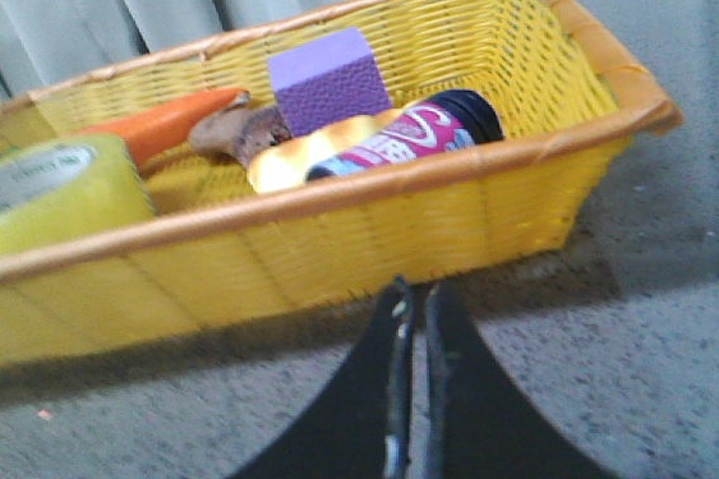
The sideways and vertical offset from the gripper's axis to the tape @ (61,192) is 0.165 m to the left and 0.050 m down.
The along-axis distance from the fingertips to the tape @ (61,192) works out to 0.181 m.
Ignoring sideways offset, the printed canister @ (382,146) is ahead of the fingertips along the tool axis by 0.137 m.
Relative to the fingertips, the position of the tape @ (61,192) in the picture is higher.
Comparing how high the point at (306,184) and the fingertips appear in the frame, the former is higher.
